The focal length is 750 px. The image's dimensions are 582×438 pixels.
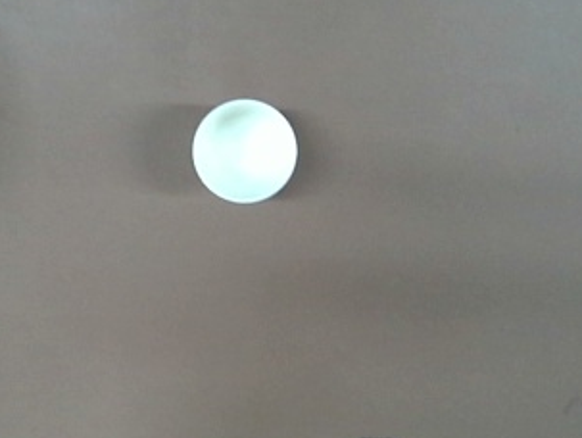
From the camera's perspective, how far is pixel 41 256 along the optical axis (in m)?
0.64

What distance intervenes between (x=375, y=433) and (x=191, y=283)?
221 millimetres

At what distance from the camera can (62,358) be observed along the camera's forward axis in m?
0.66

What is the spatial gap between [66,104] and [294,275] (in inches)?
9.79

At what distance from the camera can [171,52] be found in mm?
616

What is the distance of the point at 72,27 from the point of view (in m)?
0.60

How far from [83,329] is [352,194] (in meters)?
0.27

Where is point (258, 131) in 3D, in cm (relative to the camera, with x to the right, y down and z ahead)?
(-2.6, -6.6, 56.6)

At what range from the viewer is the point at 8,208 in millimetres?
627

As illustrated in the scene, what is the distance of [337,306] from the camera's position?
0.68 meters

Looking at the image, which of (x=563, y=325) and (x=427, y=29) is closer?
(x=427, y=29)

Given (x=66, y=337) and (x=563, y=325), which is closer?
(x=66, y=337)

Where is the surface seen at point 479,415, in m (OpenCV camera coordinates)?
(0.168, 0.179, 0.712)

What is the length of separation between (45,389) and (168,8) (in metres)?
0.36

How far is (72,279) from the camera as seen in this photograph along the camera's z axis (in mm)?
646

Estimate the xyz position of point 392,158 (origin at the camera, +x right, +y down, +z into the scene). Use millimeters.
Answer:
(85, -52, 655)

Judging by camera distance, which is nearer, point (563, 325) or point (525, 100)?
point (525, 100)

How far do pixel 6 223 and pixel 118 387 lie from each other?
18.0cm

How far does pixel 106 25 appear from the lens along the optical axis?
60.5 centimetres

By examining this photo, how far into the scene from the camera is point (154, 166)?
634mm

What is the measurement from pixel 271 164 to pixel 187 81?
0.388 feet
